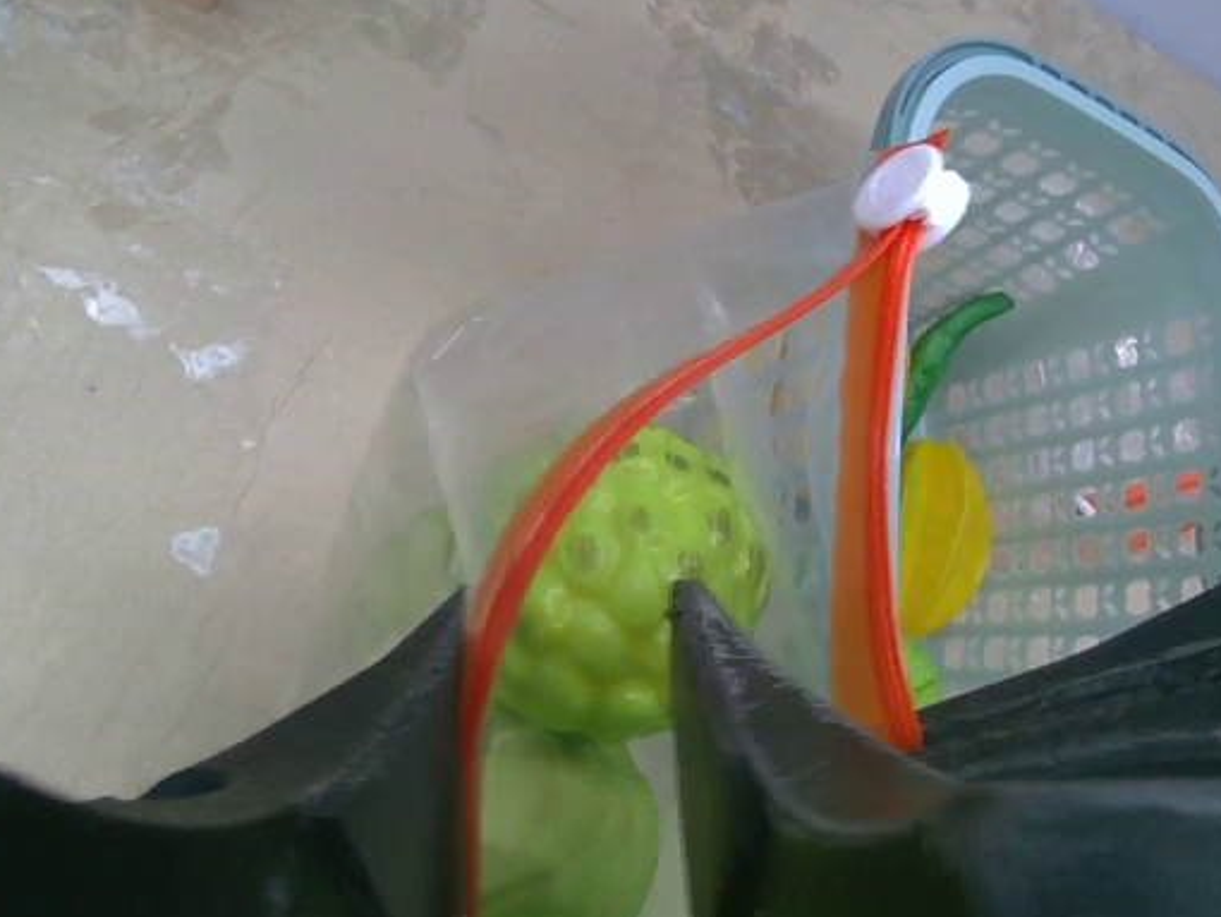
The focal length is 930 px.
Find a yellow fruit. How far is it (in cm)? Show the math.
Pixel: (946, 520)
Endpoints: (944, 444), (944, 623)
Apparent size = 623 - 444 = 179 px
Actual size ≈ 8.5 cm
Distance from the camera = focal length * actual size / apparent size = 930 * 8.5 / 179 = 44.2 cm
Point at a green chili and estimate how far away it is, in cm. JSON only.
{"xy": [942, 338], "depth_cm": 45.0}
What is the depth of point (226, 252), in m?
0.353
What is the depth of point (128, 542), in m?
0.317
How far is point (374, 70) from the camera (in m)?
0.399
